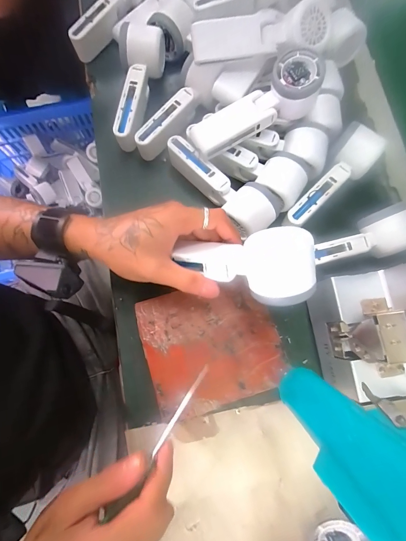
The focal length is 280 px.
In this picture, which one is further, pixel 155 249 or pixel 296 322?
pixel 296 322

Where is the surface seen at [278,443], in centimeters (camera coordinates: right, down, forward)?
(8.6, 19.8, 32.0)

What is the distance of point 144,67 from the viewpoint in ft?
1.211

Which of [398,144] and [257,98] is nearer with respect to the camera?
[257,98]

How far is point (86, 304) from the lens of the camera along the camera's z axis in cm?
49.4

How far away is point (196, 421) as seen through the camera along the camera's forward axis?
12.64 inches

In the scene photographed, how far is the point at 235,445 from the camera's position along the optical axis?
1.046 feet

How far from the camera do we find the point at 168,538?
0.296 metres

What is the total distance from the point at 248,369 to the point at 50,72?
2.295ft

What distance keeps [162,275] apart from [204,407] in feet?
0.477

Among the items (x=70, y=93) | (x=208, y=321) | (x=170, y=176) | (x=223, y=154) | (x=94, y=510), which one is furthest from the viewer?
(x=70, y=93)

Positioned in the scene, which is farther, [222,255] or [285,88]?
[285,88]

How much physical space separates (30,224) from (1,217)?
0.104ft

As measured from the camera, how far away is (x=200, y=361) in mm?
301

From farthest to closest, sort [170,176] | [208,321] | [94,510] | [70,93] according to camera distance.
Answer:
[70,93] → [170,176] → [208,321] → [94,510]

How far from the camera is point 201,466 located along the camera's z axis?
0.311 metres

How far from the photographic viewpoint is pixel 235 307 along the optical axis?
315mm

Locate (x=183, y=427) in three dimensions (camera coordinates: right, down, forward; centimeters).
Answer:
(-2.2, 17.7, 31.7)

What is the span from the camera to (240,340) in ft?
1.010

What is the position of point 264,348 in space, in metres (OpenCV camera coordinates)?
(0.067, 0.086, 0.306)

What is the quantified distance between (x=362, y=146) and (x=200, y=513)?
46.7cm

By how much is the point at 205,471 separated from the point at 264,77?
0.491 meters

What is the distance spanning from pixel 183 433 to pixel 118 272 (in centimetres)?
19.7
